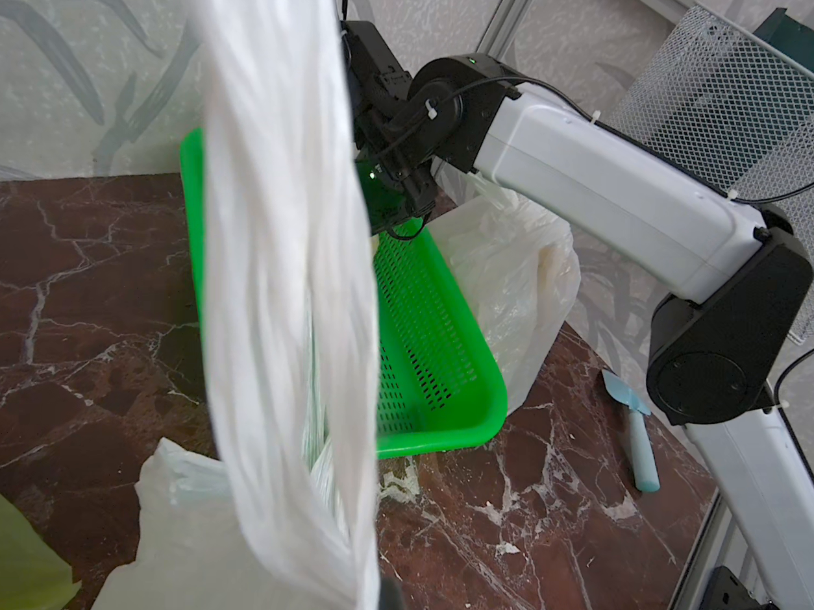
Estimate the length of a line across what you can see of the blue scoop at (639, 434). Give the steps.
Actual size ~ 15.7 cm
Opposite edges: (623, 381), (656, 490)
Apparent size = sqrt((656 - 623)**2 + (490 - 381)**2) = 114 px
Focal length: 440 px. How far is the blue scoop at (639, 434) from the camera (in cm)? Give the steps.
Distance from the camera = focal length * actual size / apparent size = 440 * 15.7 / 114 = 60.6 cm
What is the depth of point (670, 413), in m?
0.326
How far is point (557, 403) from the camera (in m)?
0.594
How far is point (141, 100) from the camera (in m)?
0.497
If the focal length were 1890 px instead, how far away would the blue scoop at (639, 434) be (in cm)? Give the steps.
Distance from the camera = focal length * actual size / apparent size = 1890 * 15.7 / 114 = 260.3 cm
